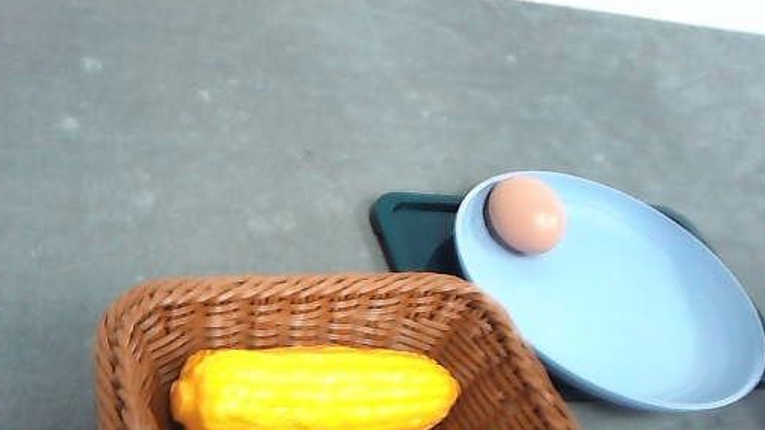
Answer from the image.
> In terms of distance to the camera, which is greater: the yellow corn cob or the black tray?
black tray
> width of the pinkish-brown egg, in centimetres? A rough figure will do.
5
